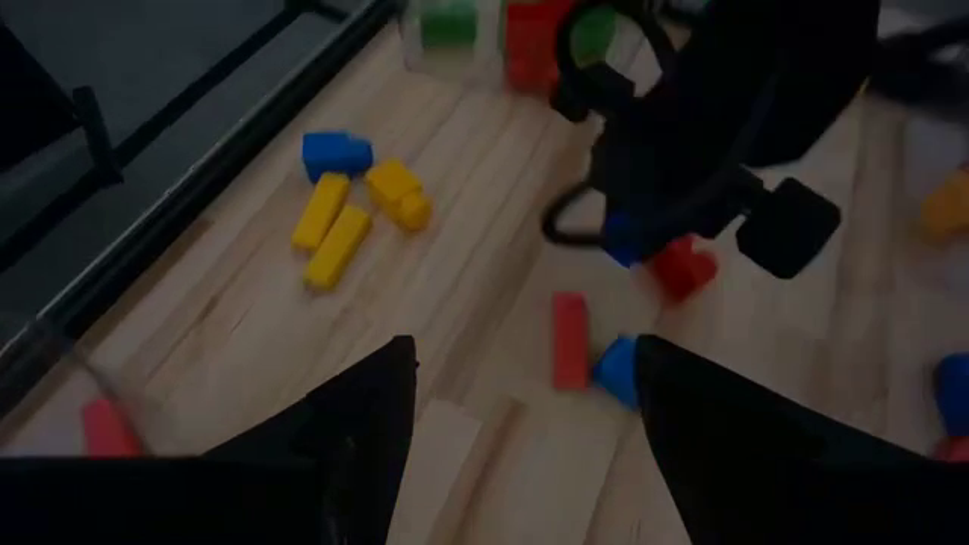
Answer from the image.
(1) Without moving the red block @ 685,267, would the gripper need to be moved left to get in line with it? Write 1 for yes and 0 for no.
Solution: 0
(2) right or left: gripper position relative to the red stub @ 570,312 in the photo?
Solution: Left
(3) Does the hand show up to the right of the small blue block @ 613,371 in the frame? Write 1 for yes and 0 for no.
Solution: 0
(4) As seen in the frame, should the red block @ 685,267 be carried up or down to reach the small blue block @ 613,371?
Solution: Down
